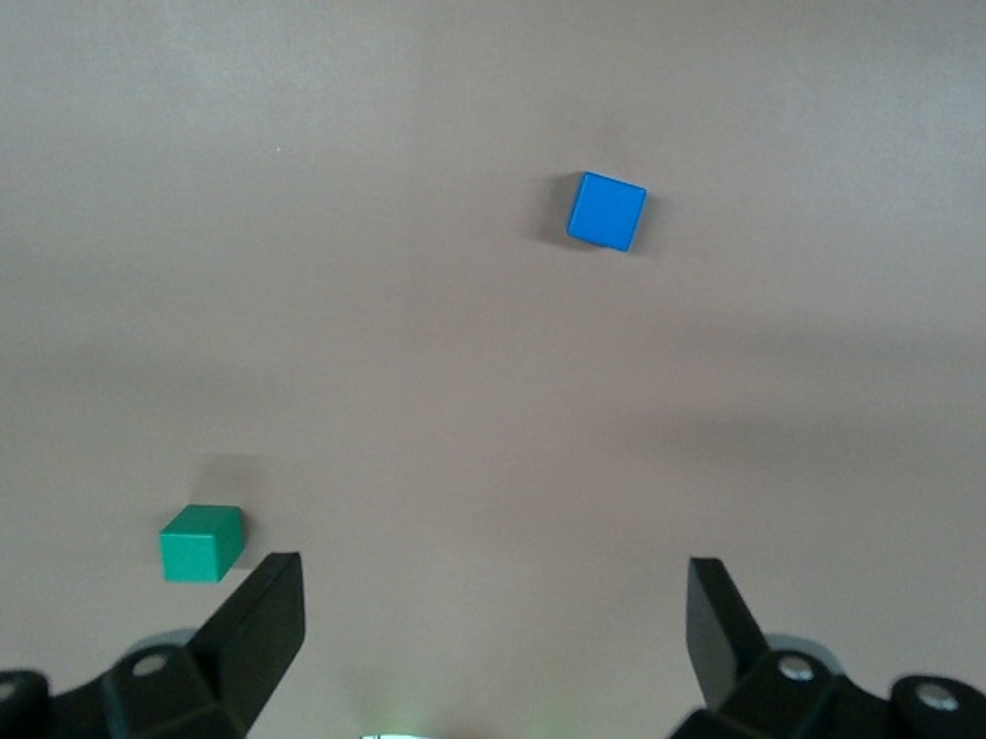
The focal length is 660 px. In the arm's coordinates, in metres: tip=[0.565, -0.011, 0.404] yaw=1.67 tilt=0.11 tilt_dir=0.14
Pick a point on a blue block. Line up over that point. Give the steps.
Blue block: at (606, 210)
Spot straight below the gripper: (525, 300)
Error right in the image ≈ 0.064 m
Error up in the image ≈ 0.076 m
Image right, in the arm's axes = (cos(yaw), sin(yaw)) = (cos(1.67), sin(1.67)) = (-0.099, 0.995)
Image up, in the arm's axes = (-sin(yaw), cos(yaw)) = (-0.995, -0.099)
Move = error right × image right + error up × image up = 0.064 × (-0.099, 0.995) + 0.076 × (-0.995, -0.099) = (-0.082, 0.056) m
Target = tip + move = (0.565, -0.011) + (-0.082, 0.056) = (0.483, 0.045) m
Length of the move = √((-0.082)² + 0.056²) = 0.099 m
Lined up before moving (within 0.02 m)? 0.099 ≥ 0.02, so no
